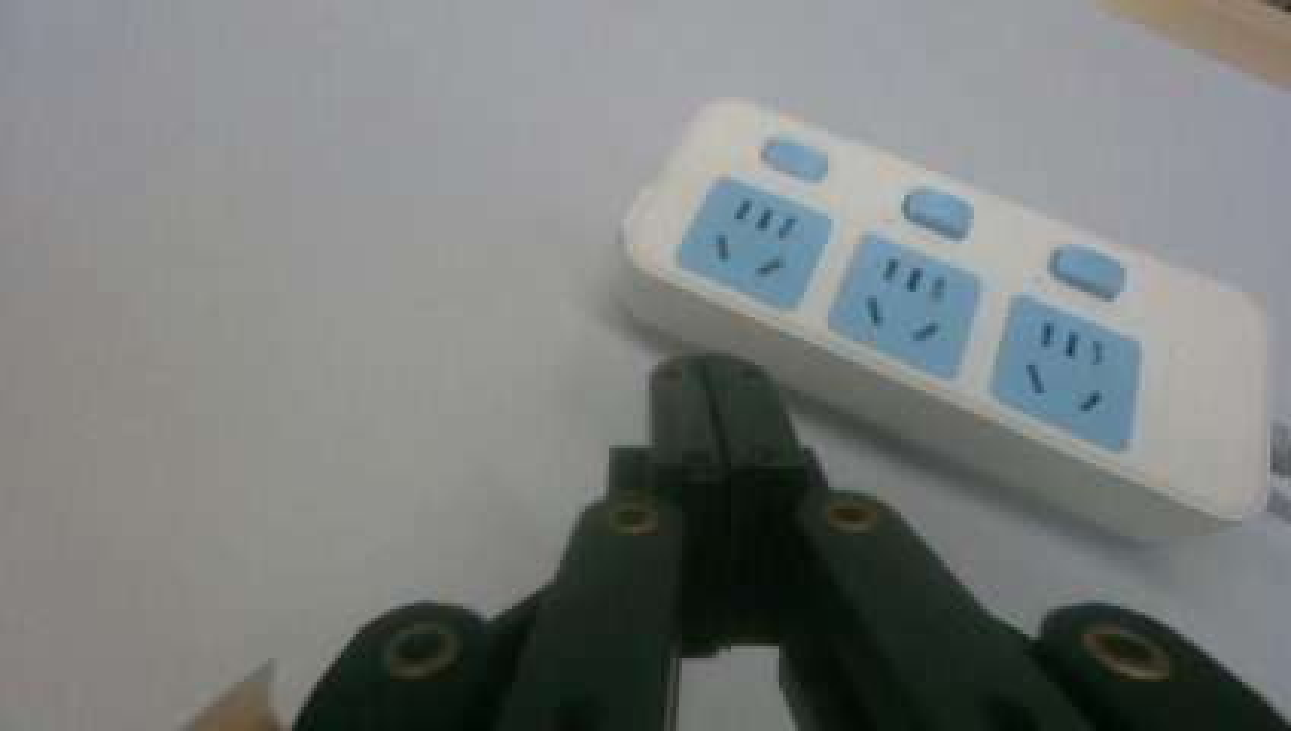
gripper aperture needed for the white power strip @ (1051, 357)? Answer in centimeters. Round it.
Probably around 7 centimeters.
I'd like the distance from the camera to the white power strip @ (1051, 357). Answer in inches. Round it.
Somewhere near 6 inches.
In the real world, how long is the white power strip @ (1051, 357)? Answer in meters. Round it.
It comes to about 0.16 meters.
